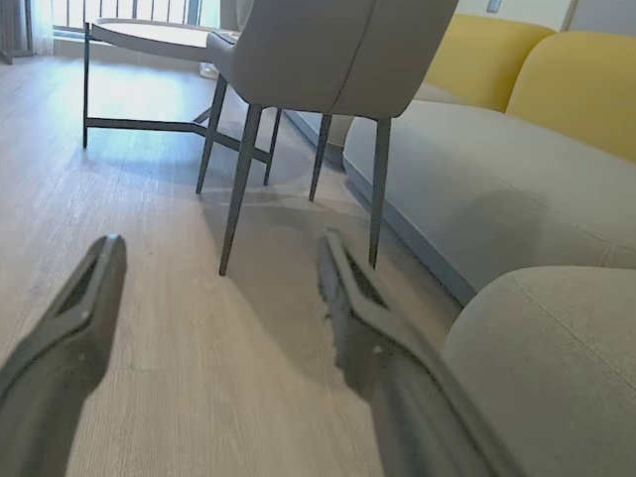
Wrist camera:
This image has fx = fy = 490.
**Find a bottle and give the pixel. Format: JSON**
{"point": null}

**Give the pixel coordinates of the round table. Format: JSON**
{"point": [144, 36]}

**So how far away from us is point (512, 280) in this picture? Report lengths in m. Format: JSON**
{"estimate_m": 0.71}

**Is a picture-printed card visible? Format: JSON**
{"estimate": false}

**Distance from point (487, 1) to point (475, 156)? Report lengths in m. Format: JSON**
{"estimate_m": 2.04}

